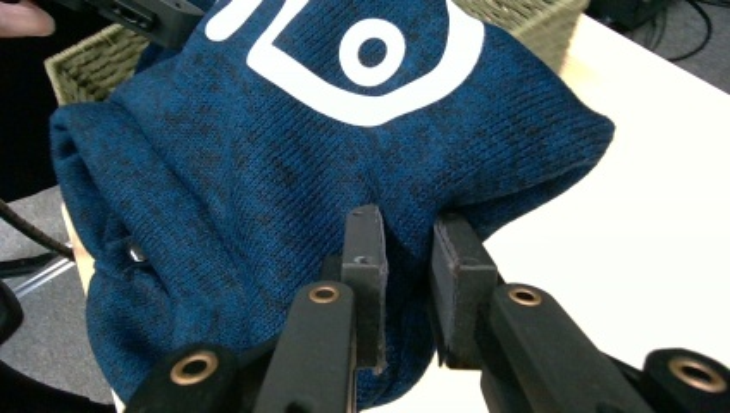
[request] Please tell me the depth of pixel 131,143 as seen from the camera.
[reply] 160 mm
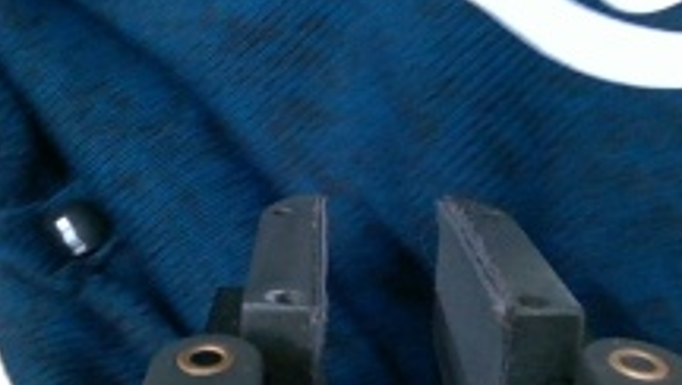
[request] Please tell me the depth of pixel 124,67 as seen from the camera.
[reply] 142 mm
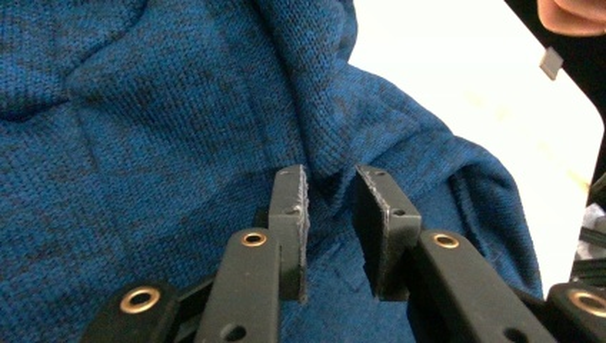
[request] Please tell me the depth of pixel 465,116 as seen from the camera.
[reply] 216 mm
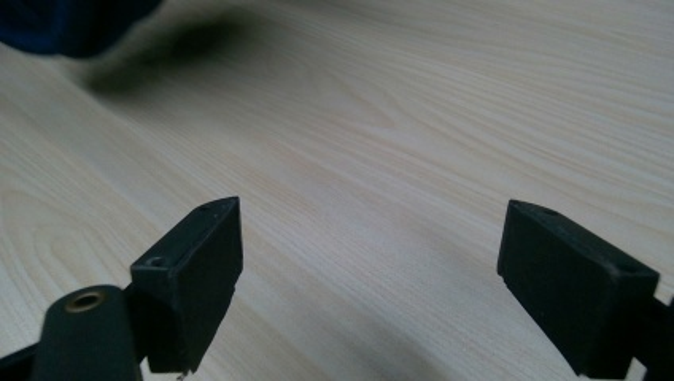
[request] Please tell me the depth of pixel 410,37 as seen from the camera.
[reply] 272 mm
